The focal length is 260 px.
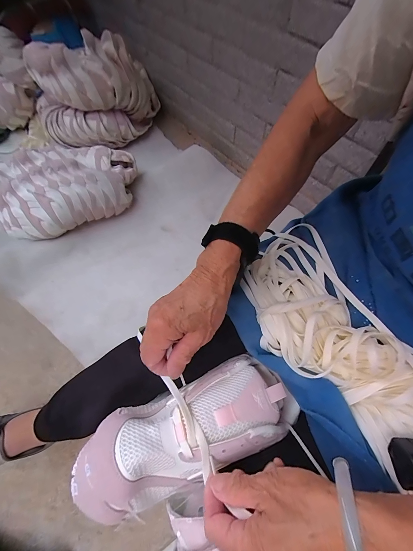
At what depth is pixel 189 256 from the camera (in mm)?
762

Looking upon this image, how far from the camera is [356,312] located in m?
0.303

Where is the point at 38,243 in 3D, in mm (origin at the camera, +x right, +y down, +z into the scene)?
(-513, -97, 781)

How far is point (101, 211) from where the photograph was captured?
30.96 inches

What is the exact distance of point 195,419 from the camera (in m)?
0.256

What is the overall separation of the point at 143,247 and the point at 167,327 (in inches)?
22.98

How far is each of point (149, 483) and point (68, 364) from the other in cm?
49.3

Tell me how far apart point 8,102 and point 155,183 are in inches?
26.86

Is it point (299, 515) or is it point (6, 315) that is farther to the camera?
point (6, 315)

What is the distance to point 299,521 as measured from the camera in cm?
16.6

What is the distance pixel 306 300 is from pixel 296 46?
2.041 ft

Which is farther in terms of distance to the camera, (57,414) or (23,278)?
(23,278)

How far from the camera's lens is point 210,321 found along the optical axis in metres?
0.248

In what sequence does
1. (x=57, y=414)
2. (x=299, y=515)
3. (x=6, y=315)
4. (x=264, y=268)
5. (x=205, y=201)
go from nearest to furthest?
(x=299, y=515) → (x=264, y=268) → (x=57, y=414) → (x=6, y=315) → (x=205, y=201)

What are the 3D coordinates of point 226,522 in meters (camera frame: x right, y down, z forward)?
(0.015, 0.188, 0.195)

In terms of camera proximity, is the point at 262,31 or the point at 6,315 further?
the point at 6,315

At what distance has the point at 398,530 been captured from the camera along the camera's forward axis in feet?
0.490

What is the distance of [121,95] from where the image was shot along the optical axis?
0.902m

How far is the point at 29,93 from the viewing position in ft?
3.408

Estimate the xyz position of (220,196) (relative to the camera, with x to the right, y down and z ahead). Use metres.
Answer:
(0.047, -0.271, 0.883)

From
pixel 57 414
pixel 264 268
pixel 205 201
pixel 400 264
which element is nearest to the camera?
pixel 400 264

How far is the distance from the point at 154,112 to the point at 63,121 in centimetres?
35.7

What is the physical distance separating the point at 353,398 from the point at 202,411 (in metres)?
0.161
